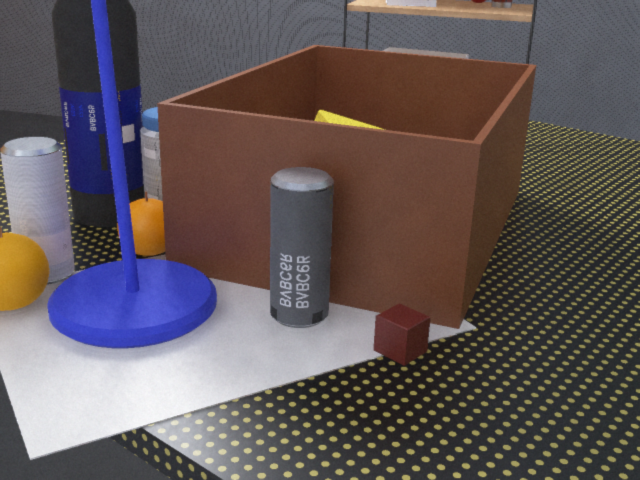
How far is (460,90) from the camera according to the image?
38.98 inches

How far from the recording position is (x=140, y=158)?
0.870 m

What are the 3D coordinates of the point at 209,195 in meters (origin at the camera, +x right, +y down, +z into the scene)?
(-0.105, -0.042, 0.718)

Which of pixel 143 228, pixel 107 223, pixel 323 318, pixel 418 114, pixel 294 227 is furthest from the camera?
pixel 418 114

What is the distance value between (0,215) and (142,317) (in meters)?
0.352

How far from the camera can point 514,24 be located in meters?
3.546

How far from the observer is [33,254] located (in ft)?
2.177

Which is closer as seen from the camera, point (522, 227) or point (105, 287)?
point (105, 287)

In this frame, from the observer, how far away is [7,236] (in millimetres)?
666

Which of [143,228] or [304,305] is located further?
[143,228]

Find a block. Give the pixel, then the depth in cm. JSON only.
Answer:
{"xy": [401, 334], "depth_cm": 60.8}

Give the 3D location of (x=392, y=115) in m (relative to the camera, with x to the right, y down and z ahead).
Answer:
(0.099, -0.170, 1.036)

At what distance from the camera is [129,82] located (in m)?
0.826

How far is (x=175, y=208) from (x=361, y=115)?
1.304 ft

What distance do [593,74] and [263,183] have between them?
3.218 meters

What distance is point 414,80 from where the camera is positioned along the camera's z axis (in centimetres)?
100.7

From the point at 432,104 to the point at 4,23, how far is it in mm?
3934

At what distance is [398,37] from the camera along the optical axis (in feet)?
12.180
